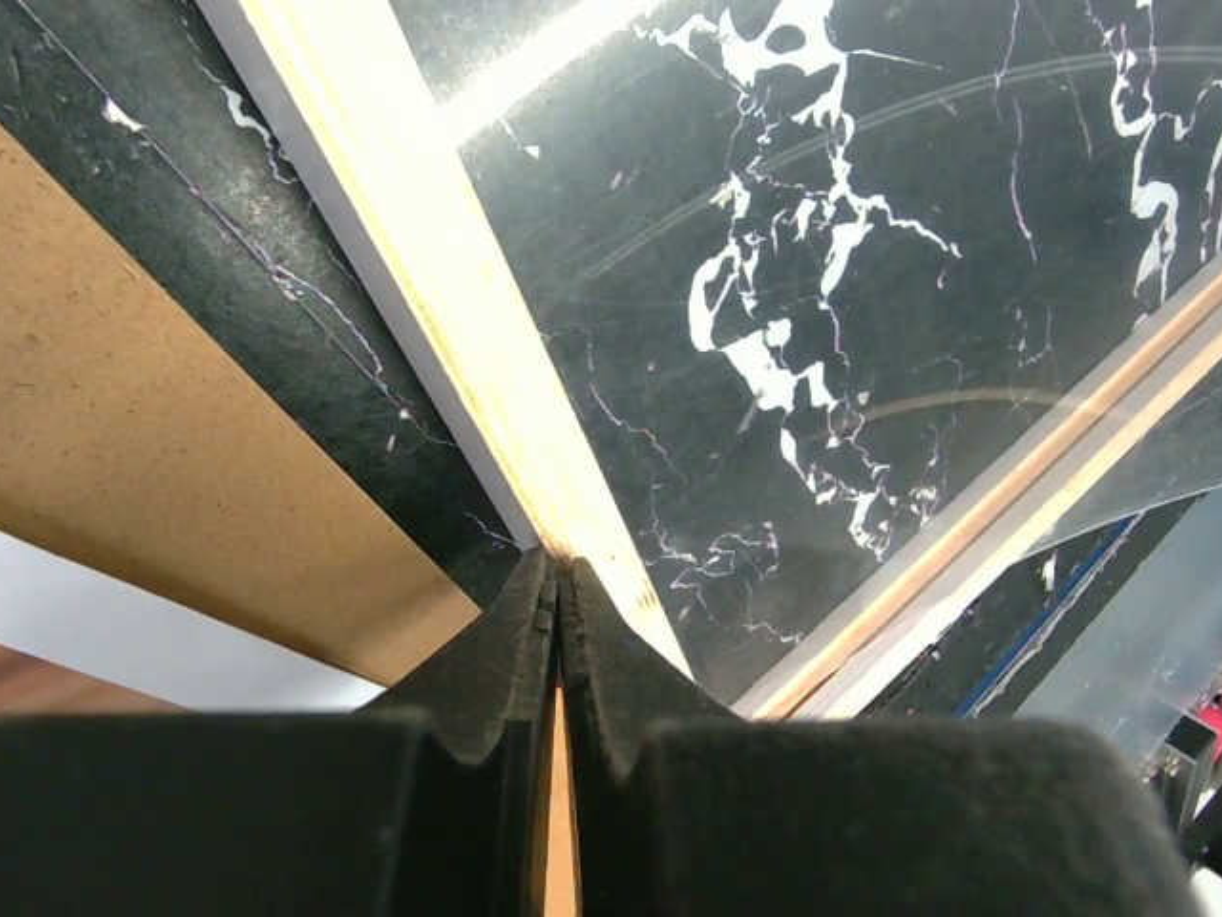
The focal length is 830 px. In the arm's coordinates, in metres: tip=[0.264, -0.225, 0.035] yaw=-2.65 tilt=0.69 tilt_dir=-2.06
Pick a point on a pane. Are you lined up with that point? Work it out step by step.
Pane: pixel (850, 209)
Spot straight below the gripper: (524, 536)
Error right in the picture ≈ 0.088 m
Error up in the picture ≈ 0.049 m
Picture right, in the arm's axes = (cos(yaw), sin(yaw)) = (cos(-2.65), sin(-2.65)) = (-0.882, -0.472)
Picture up, in the arm's axes = (-sin(yaw), cos(yaw)) = (0.472, -0.882)
Move = error right × picture right + error up × picture up = 0.088 × (-0.882, -0.472) + 0.049 × (0.472, -0.882) = (-0.054, -0.085) m
Target = tip + move = (0.264, -0.225) + (-0.054, -0.085) = (0.210, -0.310) m
Distance to move = √((-0.054)² + (-0.085)²) = 0.101 m
Lined up (within 0.02 m)? 0.101 ≥ 0.02, so no
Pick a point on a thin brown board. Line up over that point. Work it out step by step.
Thin brown board: pixel (2, 377)
Spot straight below the gripper: (524, 536)
Error right in the picture ≈ -0.072 m
Error up in the picture ≈ 0.049 m
Picture right, in the arm's axes = (cos(yaw), sin(yaw)) = (cos(-2.65), sin(-2.65)) = (-0.882, -0.472)
Picture up, in the arm's axes = (-sin(yaw), cos(yaw)) = (0.472, -0.882)
Move = error right × picture right + error up × picture up = -0.072 × (-0.882, -0.472) + 0.049 × (0.472, -0.882) = (0.087, -0.009) m
Target = tip + move = (0.264, -0.225) + (0.087, -0.009) = (0.351, -0.234) m
Distance to move = √(0.087² + (-0.009)²) = 0.087 m
Lined up to begin with (within 0.02 m)? 0.087 ≥ 0.02, so no
